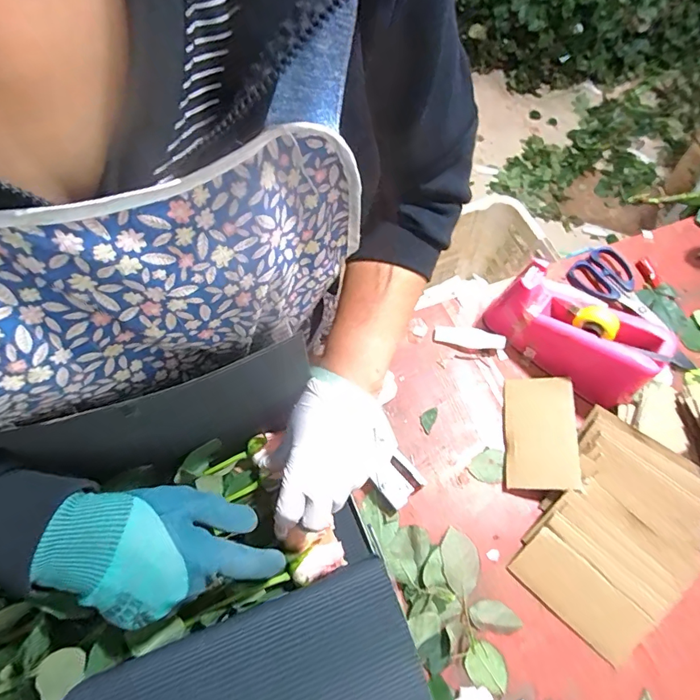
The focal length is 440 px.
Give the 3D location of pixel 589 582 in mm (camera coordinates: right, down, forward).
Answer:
(253, 244, 435)

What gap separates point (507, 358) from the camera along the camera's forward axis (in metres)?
0.571

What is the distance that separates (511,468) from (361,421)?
0.759 feet

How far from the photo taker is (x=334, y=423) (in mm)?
376

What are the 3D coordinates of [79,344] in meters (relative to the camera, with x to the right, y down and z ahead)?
(-0.149, -0.002, 0.259)

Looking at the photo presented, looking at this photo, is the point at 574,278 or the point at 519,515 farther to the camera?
the point at 574,278

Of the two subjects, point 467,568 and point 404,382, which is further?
point 404,382

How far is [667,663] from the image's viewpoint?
0.422 meters

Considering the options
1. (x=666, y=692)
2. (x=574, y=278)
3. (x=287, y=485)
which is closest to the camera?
(x=287, y=485)

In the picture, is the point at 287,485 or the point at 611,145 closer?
the point at 287,485

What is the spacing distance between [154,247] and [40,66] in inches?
2.92

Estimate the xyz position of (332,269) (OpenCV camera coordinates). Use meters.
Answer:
(-0.012, -0.060, 0.342)

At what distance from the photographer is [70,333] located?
0.821ft

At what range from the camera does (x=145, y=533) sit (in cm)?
30.6

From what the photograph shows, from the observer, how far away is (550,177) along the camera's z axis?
1.736 m

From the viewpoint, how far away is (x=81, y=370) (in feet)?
0.893

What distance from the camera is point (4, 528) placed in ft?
0.954

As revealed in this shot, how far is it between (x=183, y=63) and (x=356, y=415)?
26.5 cm

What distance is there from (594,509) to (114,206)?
50.2 cm

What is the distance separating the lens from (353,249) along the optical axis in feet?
1.167

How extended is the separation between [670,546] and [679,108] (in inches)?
84.62

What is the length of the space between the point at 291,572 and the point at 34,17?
38.9 cm

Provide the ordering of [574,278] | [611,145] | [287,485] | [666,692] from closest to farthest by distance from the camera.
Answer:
[287,485]
[666,692]
[574,278]
[611,145]
